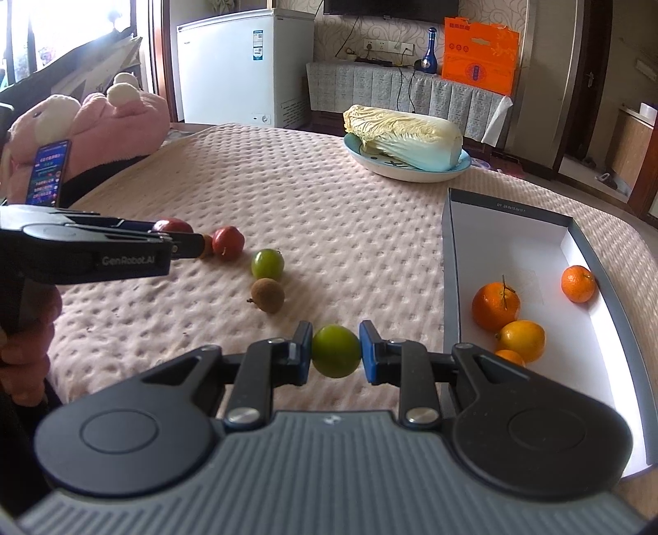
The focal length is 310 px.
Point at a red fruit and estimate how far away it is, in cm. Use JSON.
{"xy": [227, 238], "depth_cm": 26.5}
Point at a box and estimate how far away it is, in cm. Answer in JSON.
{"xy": [480, 52], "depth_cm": 121.8}
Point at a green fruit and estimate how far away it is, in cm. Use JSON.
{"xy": [337, 348], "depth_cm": 11.6}
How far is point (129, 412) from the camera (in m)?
0.047
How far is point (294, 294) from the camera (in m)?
0.249
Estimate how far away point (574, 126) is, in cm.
224.9
